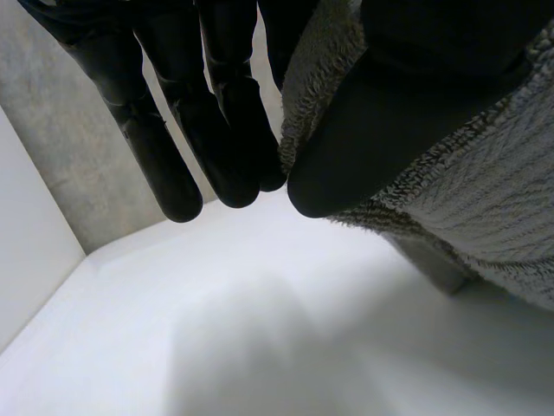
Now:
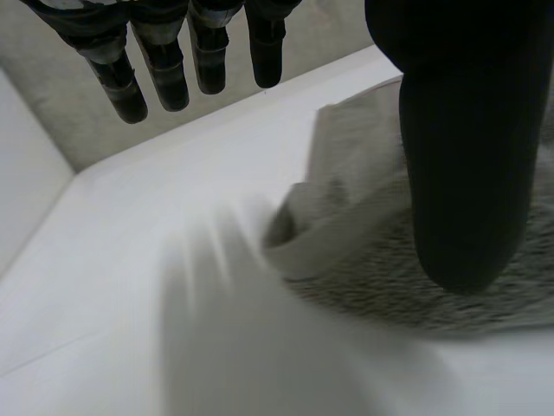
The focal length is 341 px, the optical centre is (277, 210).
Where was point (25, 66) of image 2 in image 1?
[51, 150]
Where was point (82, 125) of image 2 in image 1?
[99, 205]
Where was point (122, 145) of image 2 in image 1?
[136, 225]
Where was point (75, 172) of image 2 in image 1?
[85, 254]
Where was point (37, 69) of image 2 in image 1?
[62, 153]
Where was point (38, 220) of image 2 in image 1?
[32, 311]
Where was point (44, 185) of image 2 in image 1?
[48, 270]
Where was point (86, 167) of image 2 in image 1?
[96, 249]
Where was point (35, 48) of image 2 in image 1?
[62, 134]
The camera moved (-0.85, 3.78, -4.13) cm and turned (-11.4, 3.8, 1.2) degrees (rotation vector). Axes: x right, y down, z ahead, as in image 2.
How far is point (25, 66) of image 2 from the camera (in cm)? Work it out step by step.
Same point in image 1: (51, 150)
Lens distortion: small
With the camera's turn undone = (51, 150) rotated by (11.4, -3.8, -1.2) degrees = (0, 77)
Shift in x = 0 − 25 = -25 px
Pixels from centre = 0 − 277 = -277 px
Depth = (focal length × move right − pixels from centre × move ahead) / shift = (341 × (-0.85) − (-277) × (-4.13)) / (-25) = (-289.85 − 1144.01) / (-25) = -1433.86 / (-25) = 57.4 cm
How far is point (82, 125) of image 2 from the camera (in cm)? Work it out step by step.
Same point in image 1: (99, 205)
Lens distortion: small
With the camera's turn undone = (99, 205) rotated by (11.4, -3.8, -1.2) degrees = (64, 139)
Shift in x = 64 − 82 = -18 px
Pixels from centre = 64 − 277 = -213 px
Depth = (focal length × move right − pixels from centre × move ahead) / shift = (341 × (-0.85) − (-213) × (-4.13)) / (-18) = (-289.85 − 879.69) / (-18) = -1169.54 / (-18) = 65.0 cm
